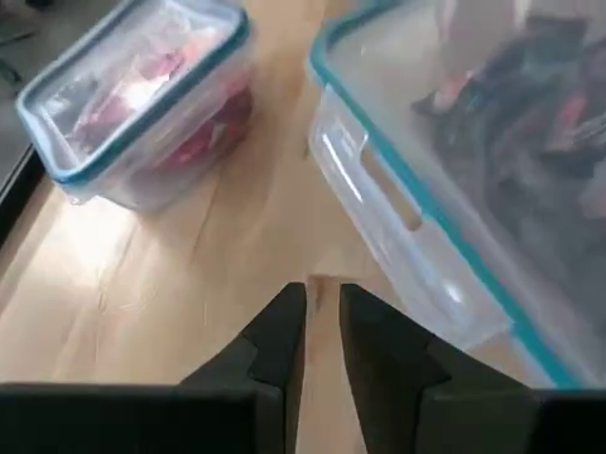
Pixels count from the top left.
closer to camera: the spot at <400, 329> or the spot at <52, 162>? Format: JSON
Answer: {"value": "spot at <400, 329>"}
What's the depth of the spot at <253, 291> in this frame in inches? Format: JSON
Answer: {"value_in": 9.9}
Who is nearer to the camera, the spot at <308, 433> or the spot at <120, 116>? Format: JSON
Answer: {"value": "spot at <308, 433>"}
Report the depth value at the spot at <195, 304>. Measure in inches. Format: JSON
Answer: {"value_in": 10.3}
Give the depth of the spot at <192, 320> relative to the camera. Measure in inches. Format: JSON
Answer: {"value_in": 10.0}
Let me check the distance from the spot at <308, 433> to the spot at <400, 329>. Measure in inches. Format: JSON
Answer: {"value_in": 5.7}
